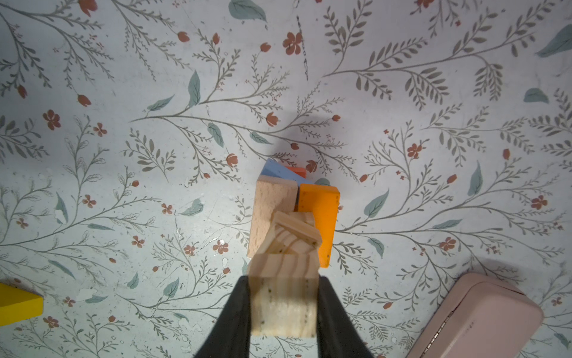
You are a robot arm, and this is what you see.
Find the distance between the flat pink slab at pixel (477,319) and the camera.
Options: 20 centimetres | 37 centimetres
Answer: 20 centimetres
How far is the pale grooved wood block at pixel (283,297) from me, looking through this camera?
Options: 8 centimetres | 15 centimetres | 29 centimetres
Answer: 8 centimetres
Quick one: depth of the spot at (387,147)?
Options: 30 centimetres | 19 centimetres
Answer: 19 centimetres
